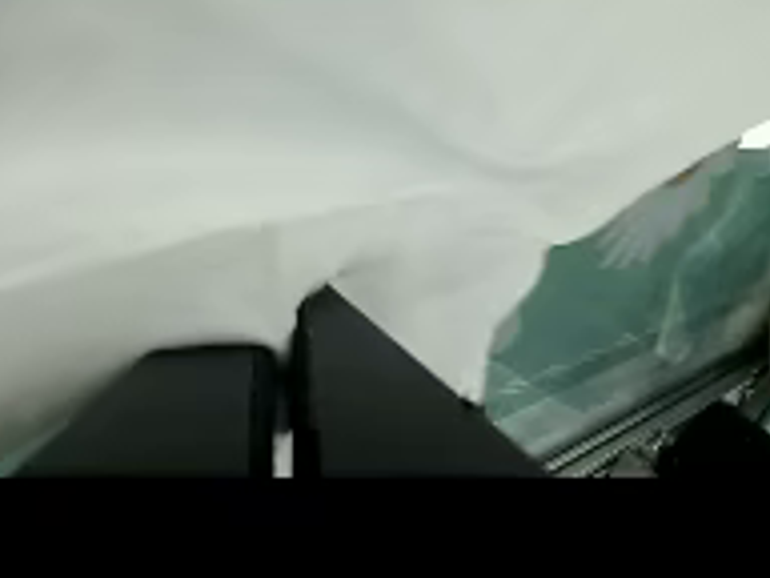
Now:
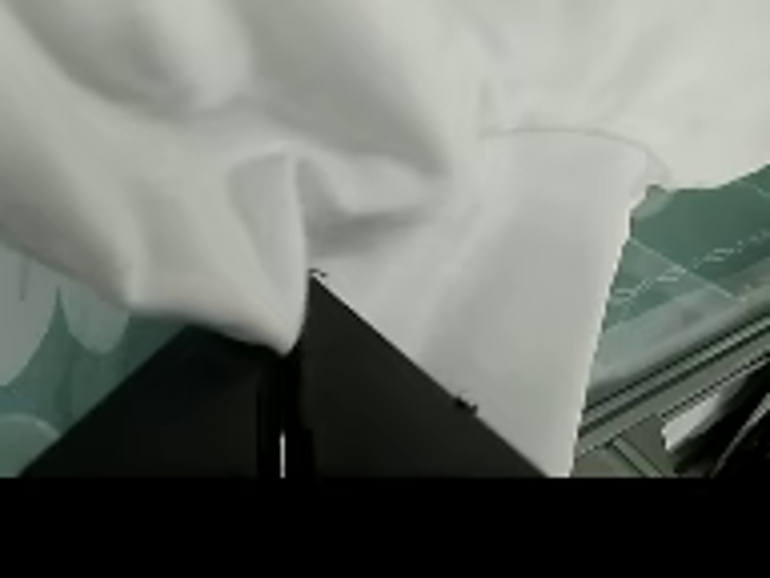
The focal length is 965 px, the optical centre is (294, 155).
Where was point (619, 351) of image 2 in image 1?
hidden
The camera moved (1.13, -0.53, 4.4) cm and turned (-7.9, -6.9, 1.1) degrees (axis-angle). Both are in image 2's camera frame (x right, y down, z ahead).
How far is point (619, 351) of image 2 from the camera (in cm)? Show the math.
In image 1: hidden, so can't triangulate
Depth: about 38.7 cm
